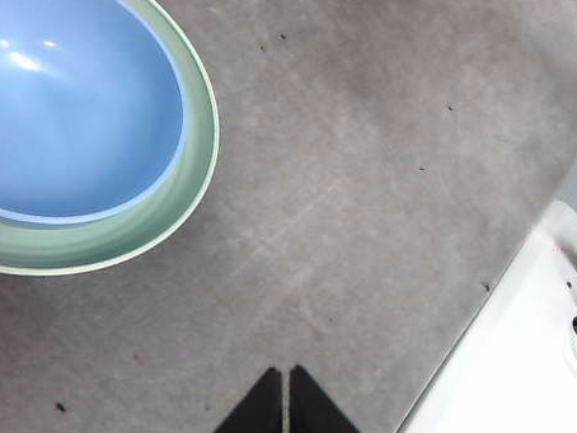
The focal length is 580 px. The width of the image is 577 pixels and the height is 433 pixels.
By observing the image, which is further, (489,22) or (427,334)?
(489,22)

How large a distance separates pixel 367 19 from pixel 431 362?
0.290 m

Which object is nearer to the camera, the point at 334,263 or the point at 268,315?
the point at 268,315

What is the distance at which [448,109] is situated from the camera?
513 millimetres

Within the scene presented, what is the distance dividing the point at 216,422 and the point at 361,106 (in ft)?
0.877

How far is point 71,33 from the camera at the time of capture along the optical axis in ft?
1.046

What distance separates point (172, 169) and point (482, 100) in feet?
1.163

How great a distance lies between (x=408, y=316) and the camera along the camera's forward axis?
405 millimetres

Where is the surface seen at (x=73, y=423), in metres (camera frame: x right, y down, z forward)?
(-0.105, 0.101, 0.276)

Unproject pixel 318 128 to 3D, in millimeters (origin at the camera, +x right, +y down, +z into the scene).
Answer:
(22, -64, 428)

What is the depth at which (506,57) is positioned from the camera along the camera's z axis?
0.590 m

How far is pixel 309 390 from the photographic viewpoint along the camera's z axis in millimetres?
105

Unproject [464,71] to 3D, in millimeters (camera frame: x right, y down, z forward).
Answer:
(163, -134, 546)

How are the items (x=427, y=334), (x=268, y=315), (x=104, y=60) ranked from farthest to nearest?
(x=427, y=334) > (x=268, y=315) > (x=104, y=60)

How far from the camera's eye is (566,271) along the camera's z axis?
51.3cm

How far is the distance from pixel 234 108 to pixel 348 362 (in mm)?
186

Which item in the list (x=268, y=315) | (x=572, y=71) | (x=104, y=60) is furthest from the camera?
(x=572, y=71)

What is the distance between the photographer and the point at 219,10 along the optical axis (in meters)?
0.420

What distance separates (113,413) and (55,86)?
0.177 m

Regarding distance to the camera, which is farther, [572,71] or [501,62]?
[572,71]

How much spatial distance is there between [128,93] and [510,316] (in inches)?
13.00

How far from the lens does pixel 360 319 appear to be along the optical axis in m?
0.384

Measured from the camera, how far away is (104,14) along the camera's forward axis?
0.317 m
